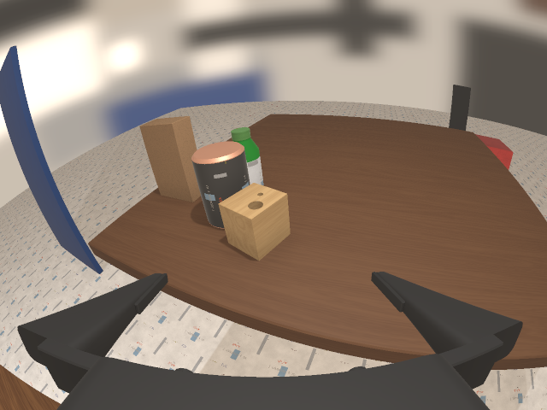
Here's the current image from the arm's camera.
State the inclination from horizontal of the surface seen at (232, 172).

approximately 90 degrees

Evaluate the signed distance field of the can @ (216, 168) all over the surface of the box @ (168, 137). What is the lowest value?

approximately 5.6 cm

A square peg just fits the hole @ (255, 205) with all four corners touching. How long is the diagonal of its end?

approximately 1.8 cm

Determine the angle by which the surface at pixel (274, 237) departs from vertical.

approximately 0 degrees

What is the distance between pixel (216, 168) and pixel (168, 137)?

approximately 13.8 cm

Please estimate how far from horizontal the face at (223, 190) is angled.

approximately 90 degrees

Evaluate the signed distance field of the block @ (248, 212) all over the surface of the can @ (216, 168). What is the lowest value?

approximately 0.9 cm

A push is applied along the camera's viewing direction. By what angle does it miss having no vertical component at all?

approximately 33 degrees

